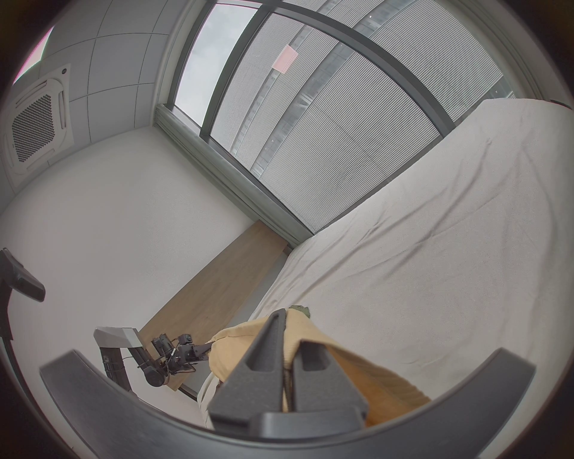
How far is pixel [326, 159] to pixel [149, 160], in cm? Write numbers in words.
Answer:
One hundred seventy-eight centimetres
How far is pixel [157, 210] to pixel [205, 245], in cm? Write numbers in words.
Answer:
Fifty-three centimetres
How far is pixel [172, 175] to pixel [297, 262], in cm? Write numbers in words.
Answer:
One hundred forty-eight centimetres
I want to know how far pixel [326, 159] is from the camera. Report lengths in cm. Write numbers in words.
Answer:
One hundred eleven centimetres
